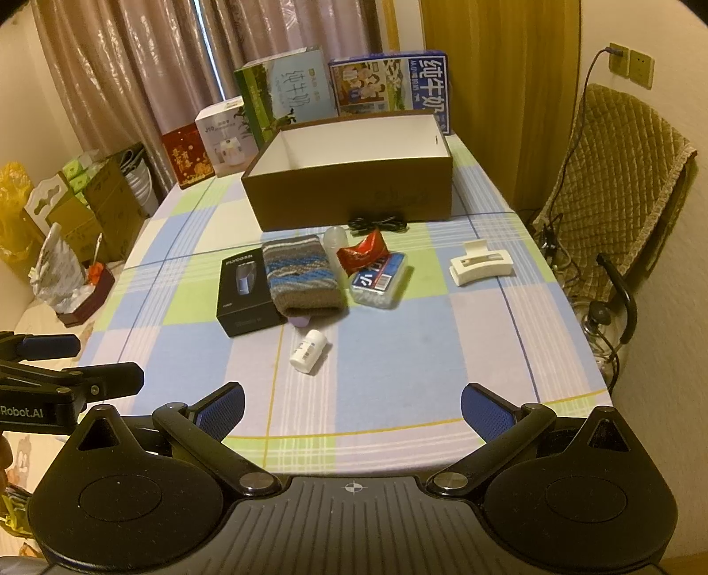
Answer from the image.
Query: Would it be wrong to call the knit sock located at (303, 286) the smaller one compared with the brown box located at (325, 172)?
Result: No
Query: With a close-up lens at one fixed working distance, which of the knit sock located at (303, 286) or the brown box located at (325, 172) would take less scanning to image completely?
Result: The knit sock
